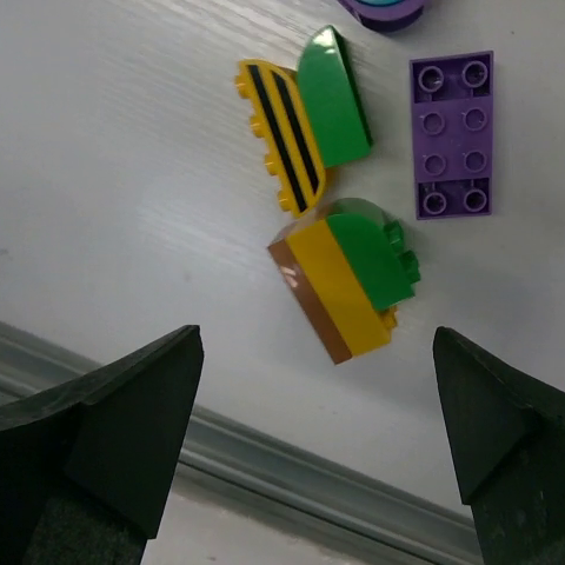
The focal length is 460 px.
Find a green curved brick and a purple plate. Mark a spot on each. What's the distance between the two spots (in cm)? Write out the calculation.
Green curved brick: at (336, 95), depth ≈ 17.2 cm
Purple plate: at (453, 135), depth ≈ 18.4 cm
Gap across the image ≈ 4.8 cm
Depth gap = 18.4 - 17.2 = 1.2 cm
Straight-line distance = √(gap across the image² + depth gap²) = √(4.8² + 1.2²) = 4.9 cm
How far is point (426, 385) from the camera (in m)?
0.25
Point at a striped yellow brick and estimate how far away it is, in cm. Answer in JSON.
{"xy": [280, 135], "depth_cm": 18.1}
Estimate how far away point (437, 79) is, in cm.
17.9
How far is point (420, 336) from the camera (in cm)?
23.8
